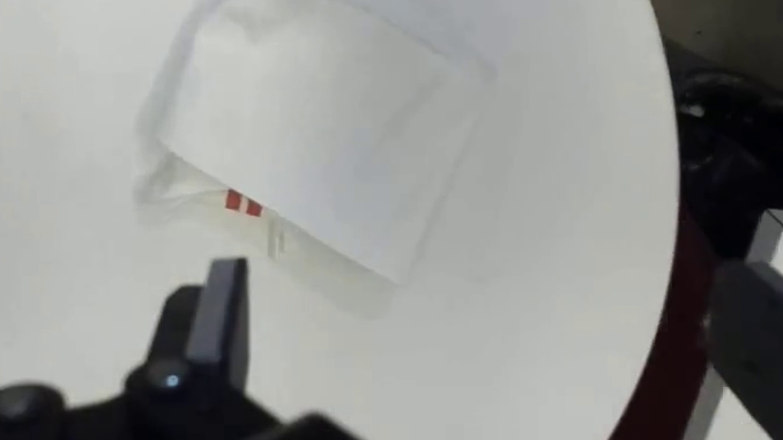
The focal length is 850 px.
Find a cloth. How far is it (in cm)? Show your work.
Location: (317, 112)
Endpoints: (173, 41), (452, 183)
Span in pixels = √((452 - 173)² + (183 - 41)²) = 313 px
Real span ≈ 19.1 cm
Depth = focal length × real span / span in pixels = 850 × 19.1 / 313 = 51.9 cm
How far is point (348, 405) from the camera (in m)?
0.596
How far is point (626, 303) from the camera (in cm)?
53.5
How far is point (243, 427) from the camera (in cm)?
10.5
